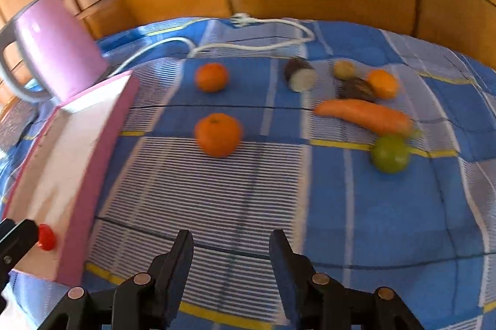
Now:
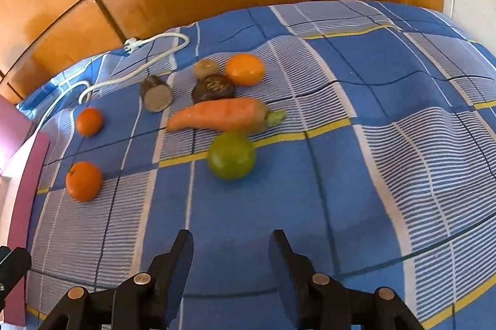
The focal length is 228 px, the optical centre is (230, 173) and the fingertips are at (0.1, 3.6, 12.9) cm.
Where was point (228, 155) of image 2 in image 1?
[393, 154]
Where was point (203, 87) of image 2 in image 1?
[351, 87]
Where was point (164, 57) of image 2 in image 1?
[295, 44]
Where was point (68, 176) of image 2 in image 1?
[204, 124]
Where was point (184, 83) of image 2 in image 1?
[322, 75]
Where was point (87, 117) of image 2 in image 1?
[214, 73]
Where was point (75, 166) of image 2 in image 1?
[216, 116]
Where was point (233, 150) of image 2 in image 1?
[397, 151]
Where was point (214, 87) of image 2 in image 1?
[364, 91]
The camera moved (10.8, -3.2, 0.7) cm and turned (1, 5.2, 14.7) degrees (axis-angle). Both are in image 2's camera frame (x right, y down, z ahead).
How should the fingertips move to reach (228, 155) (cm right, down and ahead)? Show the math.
In image 1: (393, 154)
Lens distortion: too large to triangulate
Depth by eye ≈ 14.7 cm
Right of the camera = (x − centre x) × depth ÷ focal length = (228 − 230) × 14.7 ÷ 228 = -0.1 cm
Down from the camera = (y − centre y) × depth ÷ focal length = (155 − 173) × 14.7 ÷ 228 = -1.2 cm
From the fingertips = (right, down, depth) − fingertips = (-0.1, -1.2, 14.7) − (0.1, 3.6, 12.9) = (-0.2, -4.8, 1.8) cm
Would the fingertips close on that exact spot? no
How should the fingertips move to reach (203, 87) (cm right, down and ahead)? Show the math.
In image 1: (351, 87)
Lens distortion: too large to triangulate
Depth by eye ≈ 20.1 cm
Right of the camera ≈ -2.5 cm
Down from the camera ≈ -8.0 cm
From the fingertips = (right, down, depth) − fingertips = (-2.5, -8.0, 20.1) − (0.1, 3.6, 12.9) = (-2.6, -11.6, 7.2) cm
Would the fingertips close on that exact spot? no
